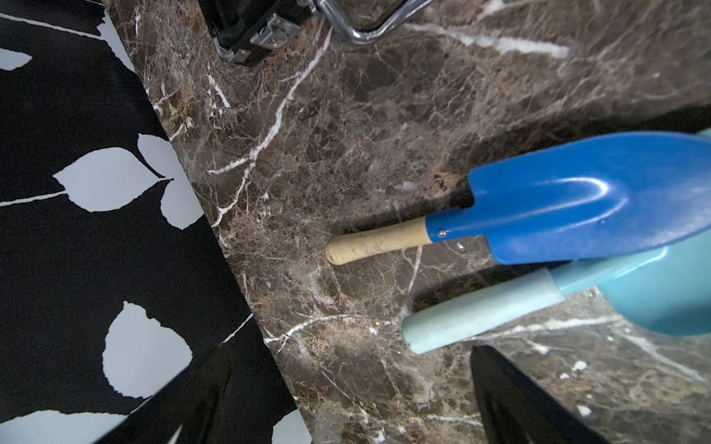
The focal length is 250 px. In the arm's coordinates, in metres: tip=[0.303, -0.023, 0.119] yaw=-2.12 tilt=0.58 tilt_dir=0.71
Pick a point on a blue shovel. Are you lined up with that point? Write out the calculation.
Blue shovel: pixel (576, 200)
Where the gripper would land: (426, 249)
Offset right in the picture ≈ 0.071 m
Offset up in the picture ≈ 0.047 m
Picture right, in the arm's axes = (cos(yaw), sin(yaw)) = (cos(-2.12), sin(-2.12)) = (-0.522, -0.853)
Picture up, in the arm's axes = (-sin(yaw), cos(yaw)) = (0.853, -0.522)
Move = offset right * picture right + offset up * picture up = 0.071 * (-0.522, -0.853) + 0.047 * (0.853, -0.522) = (0.003, -0.085) m
Target = tip + move = (0.303, -0.023) + (0.003, -0.085) = (0.306, -0.108) m
Distance to move = sqrt(0.003^2 + (-0.085)^2) = 0.085 m
Lined up (within 0.02 m)? 0.085 >= 0.02, so no
